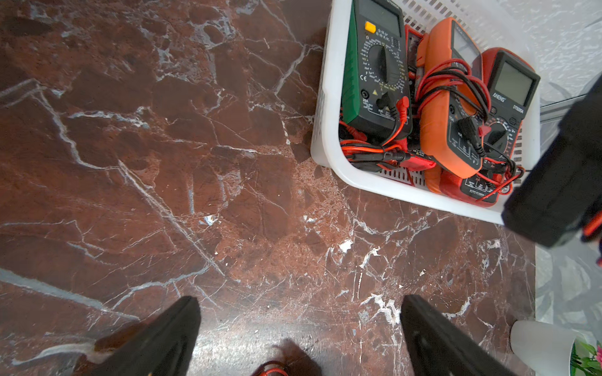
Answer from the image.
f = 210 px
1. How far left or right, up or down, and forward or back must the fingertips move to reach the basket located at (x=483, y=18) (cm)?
right by 25.0, up by 14.9, forward by 28.8
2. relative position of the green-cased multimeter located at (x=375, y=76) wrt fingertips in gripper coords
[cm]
right by 7.7, up by 8.5, forward by 17.7
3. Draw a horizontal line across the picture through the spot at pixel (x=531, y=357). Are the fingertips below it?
no
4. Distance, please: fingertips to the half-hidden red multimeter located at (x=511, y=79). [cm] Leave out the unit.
37.5
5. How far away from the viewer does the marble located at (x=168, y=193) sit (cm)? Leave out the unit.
20.2
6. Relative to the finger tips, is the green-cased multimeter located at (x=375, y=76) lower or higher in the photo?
higher
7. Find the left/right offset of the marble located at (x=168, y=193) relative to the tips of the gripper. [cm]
left by 12.6
